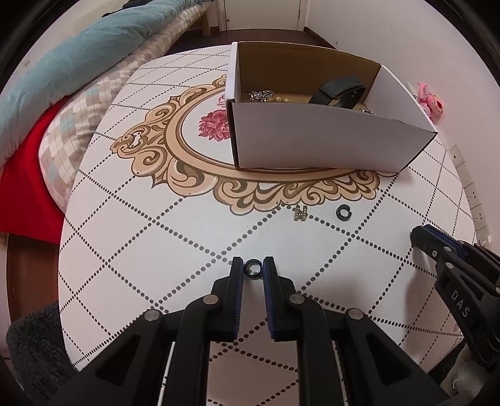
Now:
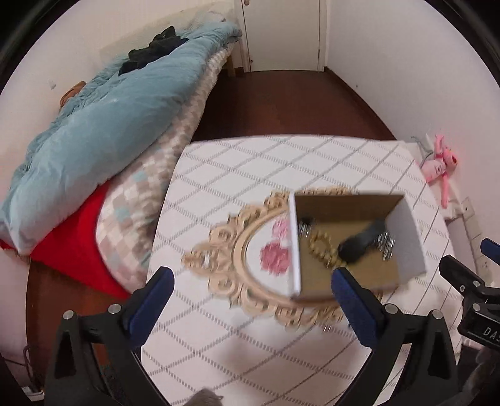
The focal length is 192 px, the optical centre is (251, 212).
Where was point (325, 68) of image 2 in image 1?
[305, 28]
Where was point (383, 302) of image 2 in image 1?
[382, 188]
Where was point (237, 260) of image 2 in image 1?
[170, 132]
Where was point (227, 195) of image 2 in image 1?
[173, 84]
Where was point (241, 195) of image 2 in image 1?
[188, 81]
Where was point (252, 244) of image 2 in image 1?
[192, 115]
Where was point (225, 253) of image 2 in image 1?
[158, 128]
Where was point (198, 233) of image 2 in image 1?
[135, 118]
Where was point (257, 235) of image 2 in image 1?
[199, 107]
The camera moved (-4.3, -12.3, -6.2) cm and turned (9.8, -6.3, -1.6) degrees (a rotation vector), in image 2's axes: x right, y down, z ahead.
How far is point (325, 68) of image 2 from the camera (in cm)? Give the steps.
Match in image 1: (305, 28)
Lens distortion: too large to triangulate
Estimated depth ≈ 164.3 cm
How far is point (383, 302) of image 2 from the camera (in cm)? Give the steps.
Match in image 1: (382, 188)
Lens distortion: too large to triangulate
Estimated depth ≈ 20.4 cm
